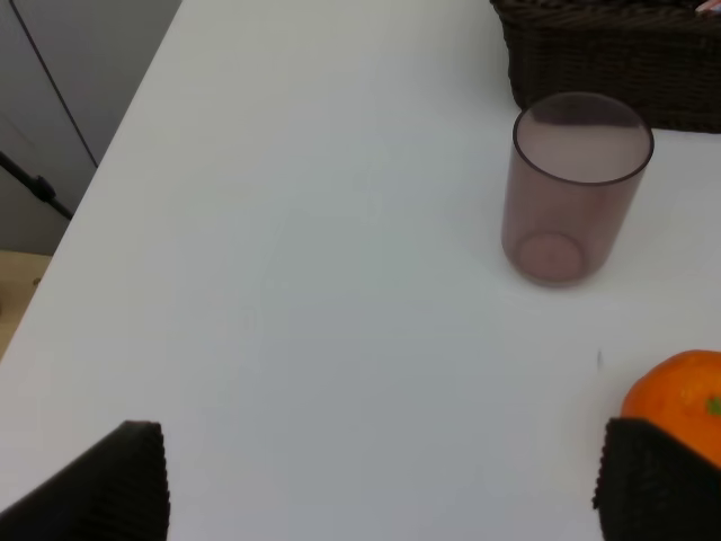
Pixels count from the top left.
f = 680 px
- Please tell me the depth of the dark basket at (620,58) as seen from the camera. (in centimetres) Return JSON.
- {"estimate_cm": 39.0}
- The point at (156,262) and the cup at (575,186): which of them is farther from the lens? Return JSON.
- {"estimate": "point at (156,262)"}
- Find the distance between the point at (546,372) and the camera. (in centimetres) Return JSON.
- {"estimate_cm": 36.1}
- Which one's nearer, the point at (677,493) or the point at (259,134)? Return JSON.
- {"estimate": "point at (677,493)"}
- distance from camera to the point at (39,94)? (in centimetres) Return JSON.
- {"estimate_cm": 99.3}
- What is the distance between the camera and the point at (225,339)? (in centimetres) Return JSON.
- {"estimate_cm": 38.0}
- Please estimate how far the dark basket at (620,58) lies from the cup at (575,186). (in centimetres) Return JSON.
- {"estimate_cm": 12.6}
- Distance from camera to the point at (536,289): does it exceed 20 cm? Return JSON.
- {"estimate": true}
